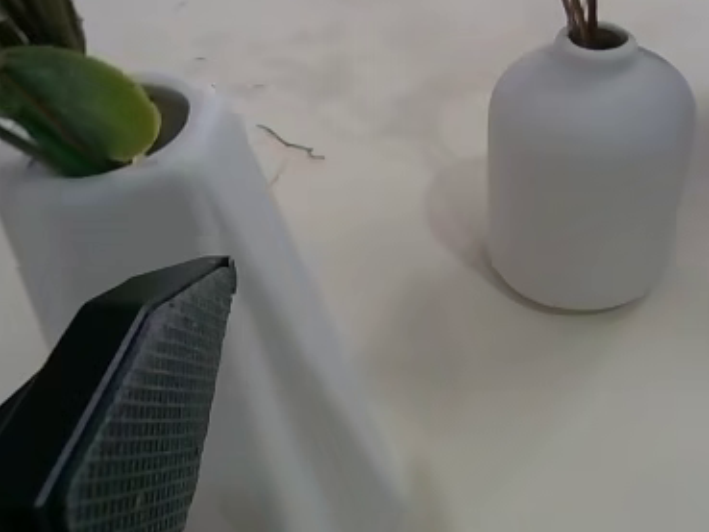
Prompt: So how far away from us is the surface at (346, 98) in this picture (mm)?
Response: Its depth is about 438 millimeters.

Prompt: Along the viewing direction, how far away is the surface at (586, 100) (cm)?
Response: 23.8 centimeters.

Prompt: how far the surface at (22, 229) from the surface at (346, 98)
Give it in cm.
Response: Best guess: 31.7 centimeters.

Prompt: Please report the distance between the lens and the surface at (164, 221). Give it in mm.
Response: Around 135 millimeters.

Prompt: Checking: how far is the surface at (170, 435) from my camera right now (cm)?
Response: 8.1 centimeters.

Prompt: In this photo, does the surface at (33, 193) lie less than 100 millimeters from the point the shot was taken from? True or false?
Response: False.

